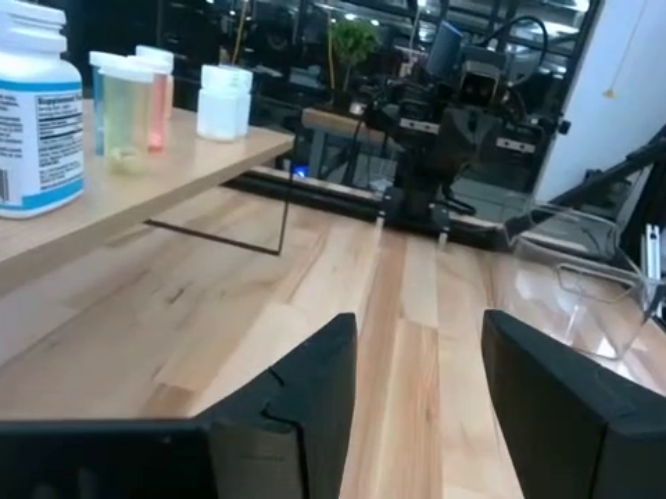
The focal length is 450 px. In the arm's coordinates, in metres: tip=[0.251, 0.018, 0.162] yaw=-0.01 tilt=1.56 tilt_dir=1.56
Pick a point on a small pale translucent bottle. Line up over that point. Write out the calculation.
Small pale translucent bottle: pixel (128, 76)
Where the gripper would land: below the picture
Offset right in the picture ≈ -0.179 m
Offset up in the picture ≈ 0.207 m
Picture right, in the arm's axes = (cos(yaw), sin(yaw)) = (cos(-0.01), sin(-0.01)) = (1.000, -0.010)
Picture up, in the arm's axes = (-sin(yaw), cos(yaw)) = (0.010, 1.000)
Move = offset right × picture right + offset up × picture up = -0.179 × (1.000, -0.010) + 0.207 × (0.010, 1.000) = (-0.177, 0.209) m
Target = tip + move = (0.251, 0.018) + (-0.177, 0.209) = (0.074, 0.227) m
Length of the move = √((-0.177)² + 0.209²) = 0.274 m
Lined up before the move (within 0.02 m)? 0.274 ≥ 0.02, so no
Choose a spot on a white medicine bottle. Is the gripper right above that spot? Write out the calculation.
White medicine bottle: pixel (4, 83)
Where the gripper would land: below the picture
Offset right in the picture ≈ -0.158 m
Offset up in the picture ≈ 0.079 m
Picture right, in the arm's axes = (cos(yaw), sin(yaw)) = (cos(-0.01), sin(-0.01)) = (1.000, -0.010)
Picture up, in the arm's axes = (-sin(yaw), cos(yaw)) = (0.010, 1.000)
Move = offset right × picture right + offset up × picture up = -0.158 × (1.000, -0.010) + 0.079 × (0.010, 1.000) = (-0.157, 0.081) m
Target = tip + move = (0.251, 0.018) + (-0.157, 0.081) = (0.094, 0.099) m
Length of the move = √((-0.157)² + 0.081²) = 0.177 m
Lined up (within 0.02 m)? 0.177 ≥ 0.02, so no
